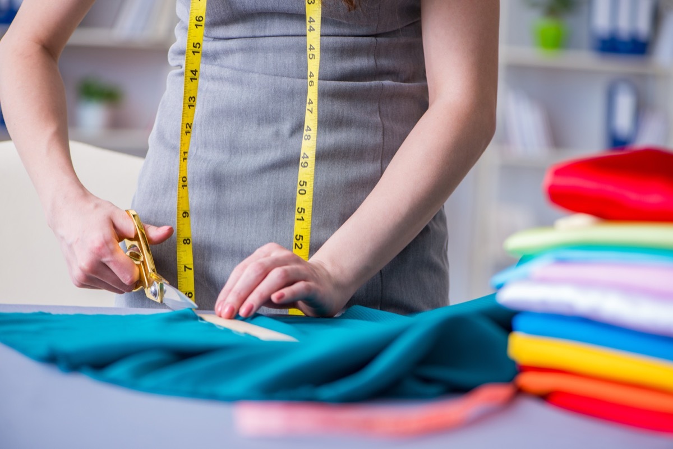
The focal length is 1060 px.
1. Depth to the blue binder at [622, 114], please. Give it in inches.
Somewhere near 185.7 inches.
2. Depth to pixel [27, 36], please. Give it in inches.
Somewhere near 70.7 inches.
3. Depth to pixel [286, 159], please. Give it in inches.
Somewhere near 66.0 inches.
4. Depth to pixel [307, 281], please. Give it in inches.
Somewhere near 53.9 inches.
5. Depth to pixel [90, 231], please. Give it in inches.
Somewhere near 59.5 inches.
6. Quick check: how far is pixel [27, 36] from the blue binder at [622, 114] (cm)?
About 343.6 centimeters.
